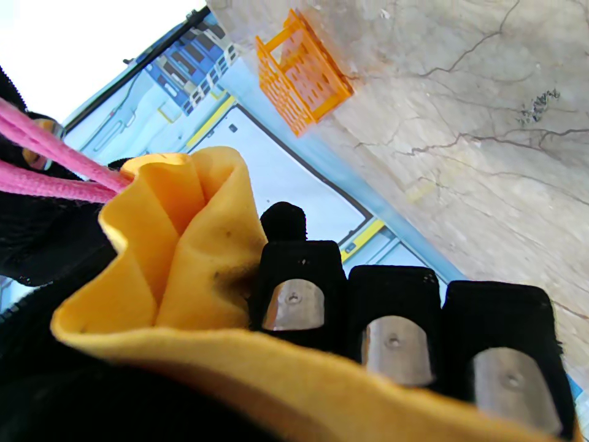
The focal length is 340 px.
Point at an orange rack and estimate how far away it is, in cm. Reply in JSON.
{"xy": [304, 85], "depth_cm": 39.7}
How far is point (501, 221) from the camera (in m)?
0.276
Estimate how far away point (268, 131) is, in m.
0.778
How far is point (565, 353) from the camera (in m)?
0.353
